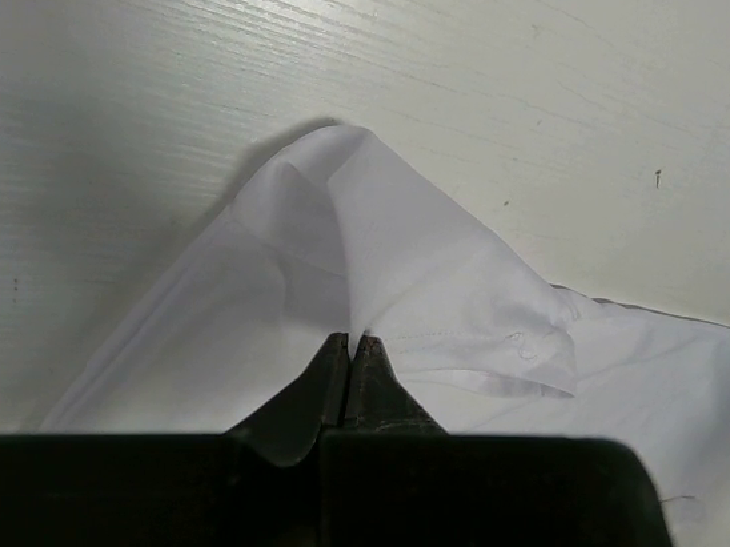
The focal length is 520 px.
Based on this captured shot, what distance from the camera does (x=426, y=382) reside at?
0.813ft

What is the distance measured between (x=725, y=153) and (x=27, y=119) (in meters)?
0.296

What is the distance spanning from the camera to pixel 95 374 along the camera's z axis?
7.05 inches

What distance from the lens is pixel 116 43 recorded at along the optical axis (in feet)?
0.447

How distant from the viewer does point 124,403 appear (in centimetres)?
18.9

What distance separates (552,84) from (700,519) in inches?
22.60

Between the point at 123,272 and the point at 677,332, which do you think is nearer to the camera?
the point at 123,272

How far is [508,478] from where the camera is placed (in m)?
0.032

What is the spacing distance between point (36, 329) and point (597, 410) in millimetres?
314

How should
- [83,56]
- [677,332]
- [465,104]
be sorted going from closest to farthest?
[83,56], [465,104], [677,332]

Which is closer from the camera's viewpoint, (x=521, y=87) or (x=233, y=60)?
(x=233, y=60)

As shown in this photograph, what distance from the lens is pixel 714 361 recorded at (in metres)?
0.371

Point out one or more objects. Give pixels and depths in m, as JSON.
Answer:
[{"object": "white fabric", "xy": [410, 270], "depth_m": 0.209}]

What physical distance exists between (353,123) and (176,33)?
5.8cm

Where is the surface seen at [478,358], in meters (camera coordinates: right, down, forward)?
(0.055, 0.041, 0.248)

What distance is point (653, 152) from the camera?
23.7 centimetres

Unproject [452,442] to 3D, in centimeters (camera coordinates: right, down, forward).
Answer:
(0.6, 1.1, 3.4)

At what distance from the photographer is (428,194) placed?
0.645 ft
